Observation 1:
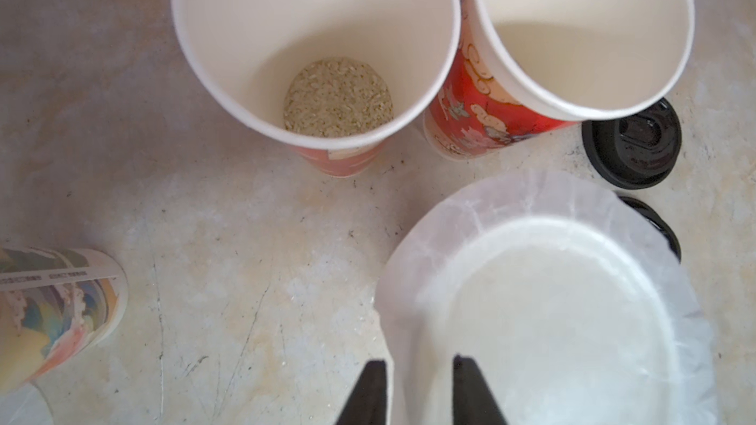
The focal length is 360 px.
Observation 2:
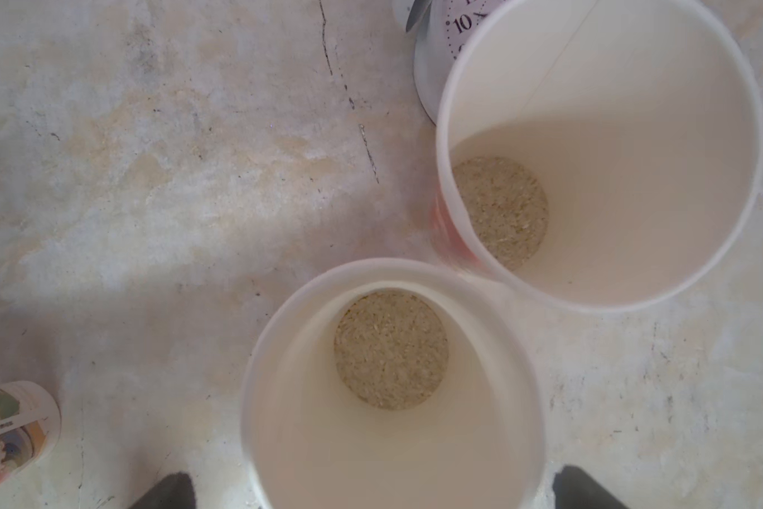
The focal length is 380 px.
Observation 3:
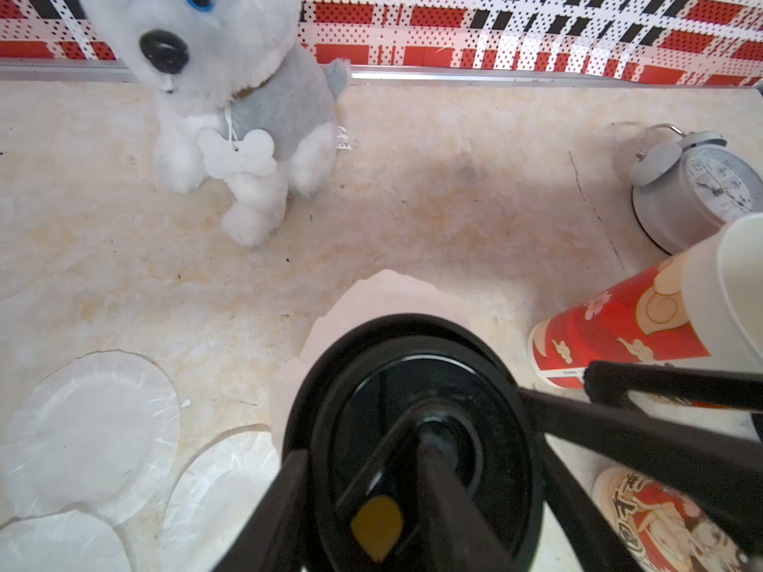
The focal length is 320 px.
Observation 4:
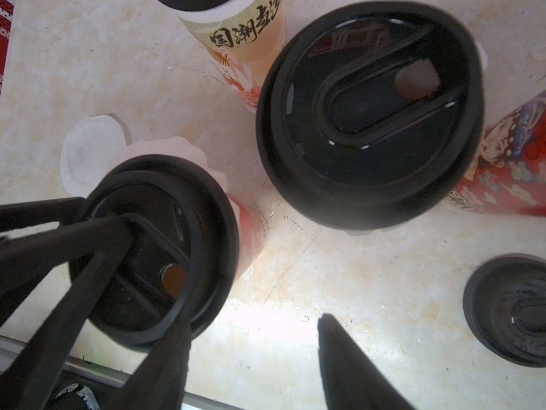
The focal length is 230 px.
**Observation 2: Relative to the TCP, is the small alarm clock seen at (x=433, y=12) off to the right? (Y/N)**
Y.

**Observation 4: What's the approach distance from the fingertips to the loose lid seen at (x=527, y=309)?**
Around 8.5 centimeters.

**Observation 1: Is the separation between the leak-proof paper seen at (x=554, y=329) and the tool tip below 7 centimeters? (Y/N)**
Y.

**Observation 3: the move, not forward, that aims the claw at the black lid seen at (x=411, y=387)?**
Right: 1.5 centimeters, up: 1.7 centimeters.

